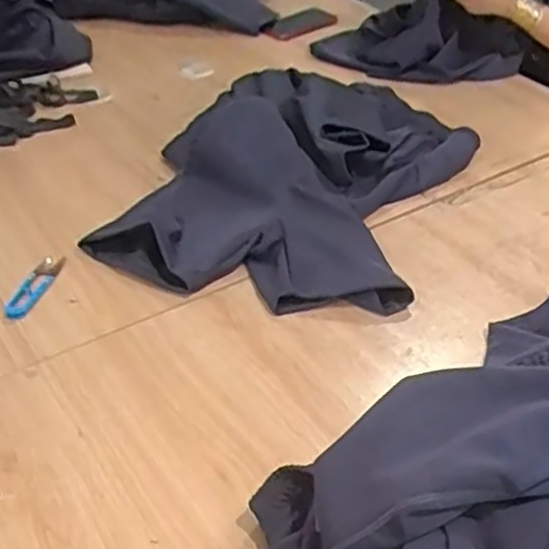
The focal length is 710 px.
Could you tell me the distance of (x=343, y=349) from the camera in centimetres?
77.8

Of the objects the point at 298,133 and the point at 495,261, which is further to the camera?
the point at 298,133

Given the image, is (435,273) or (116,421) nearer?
(116,421)

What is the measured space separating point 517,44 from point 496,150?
30.5 centimetres

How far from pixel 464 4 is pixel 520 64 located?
0.510 ft

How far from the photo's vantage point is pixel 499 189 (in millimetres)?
1038

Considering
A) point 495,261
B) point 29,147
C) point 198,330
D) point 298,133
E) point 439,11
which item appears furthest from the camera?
point 439,11

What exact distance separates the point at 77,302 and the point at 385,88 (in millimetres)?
678

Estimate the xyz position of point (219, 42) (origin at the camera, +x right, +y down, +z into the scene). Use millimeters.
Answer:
(-93, -415, 1384)

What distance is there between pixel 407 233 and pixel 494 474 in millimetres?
528

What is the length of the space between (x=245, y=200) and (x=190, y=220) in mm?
76

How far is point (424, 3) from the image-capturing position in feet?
4.313

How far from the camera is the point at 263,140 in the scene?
3.304 feet

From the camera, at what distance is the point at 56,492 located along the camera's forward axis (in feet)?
2.111

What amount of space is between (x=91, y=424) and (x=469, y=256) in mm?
510

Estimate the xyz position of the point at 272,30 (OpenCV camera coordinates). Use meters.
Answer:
(0.004, -0.480, 1.510)

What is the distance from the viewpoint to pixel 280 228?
907 mm

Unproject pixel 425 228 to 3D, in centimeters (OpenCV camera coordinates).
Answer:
(20.9, -6.2, 97.3)

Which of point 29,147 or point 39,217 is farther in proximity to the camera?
point 29,147

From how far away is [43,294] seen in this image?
0.866 m

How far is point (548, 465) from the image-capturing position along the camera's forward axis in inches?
18.50

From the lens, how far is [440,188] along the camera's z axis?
1.033 m

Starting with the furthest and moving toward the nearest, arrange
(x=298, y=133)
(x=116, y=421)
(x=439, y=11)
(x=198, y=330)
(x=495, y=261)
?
1. (x=439, y=11)
2. (x=298, y=133)
3. (x=495, y=261)
4. (x=198, y=330)
5. (x=116, y=421)
